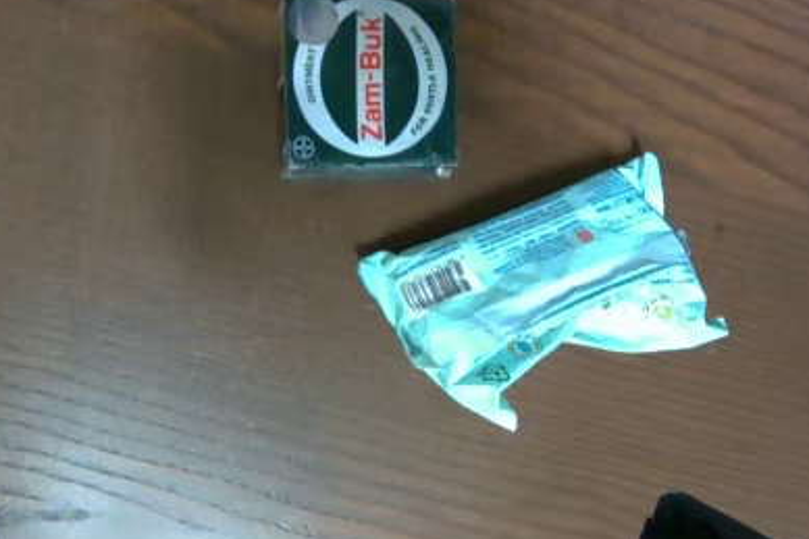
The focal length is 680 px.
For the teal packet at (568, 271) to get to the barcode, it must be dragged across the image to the left.
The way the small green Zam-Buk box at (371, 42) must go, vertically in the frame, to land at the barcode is down.
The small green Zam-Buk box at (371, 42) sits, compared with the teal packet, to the left in the photo.
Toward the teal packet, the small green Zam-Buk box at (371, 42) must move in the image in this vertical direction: down.
